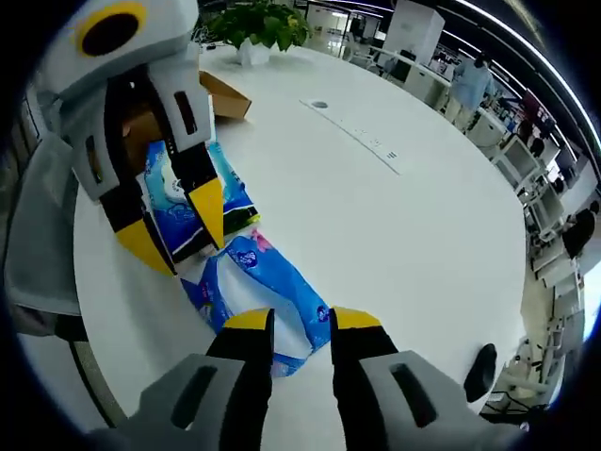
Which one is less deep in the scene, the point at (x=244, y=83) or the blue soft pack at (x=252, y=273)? The blue soft pack at (x=252, y=273).
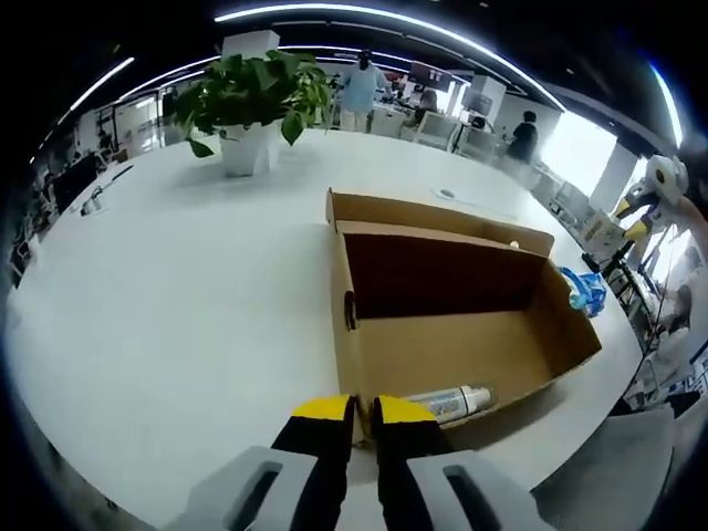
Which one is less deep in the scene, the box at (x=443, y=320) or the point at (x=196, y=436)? The point at (x=196, y=436).
